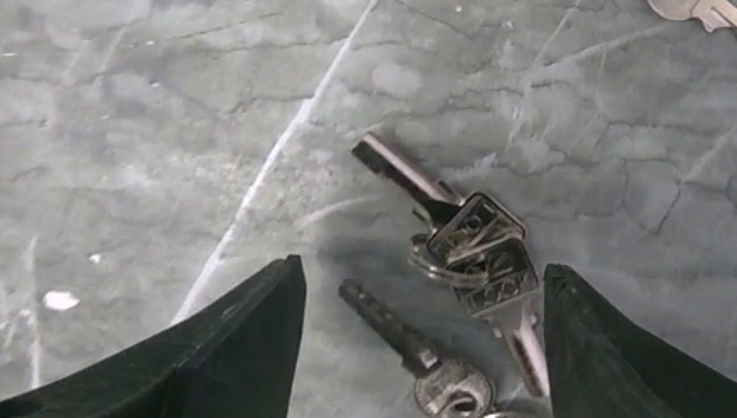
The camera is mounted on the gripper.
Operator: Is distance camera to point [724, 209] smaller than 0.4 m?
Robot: Yep.
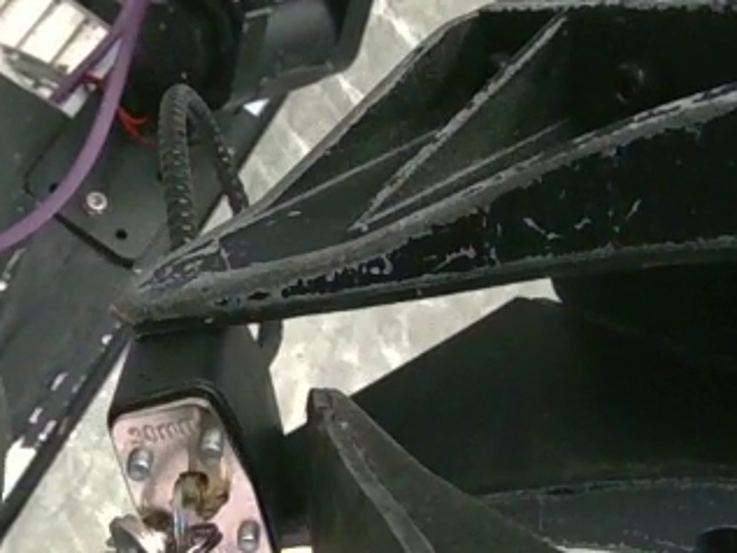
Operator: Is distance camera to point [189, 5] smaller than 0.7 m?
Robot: Yep.
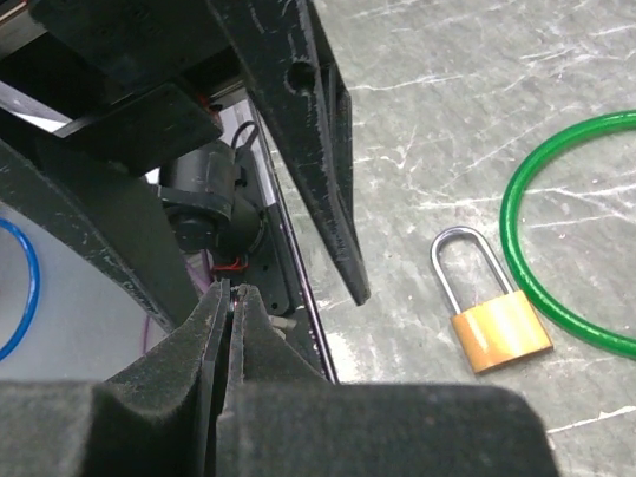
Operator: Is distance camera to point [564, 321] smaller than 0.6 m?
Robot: Yep.
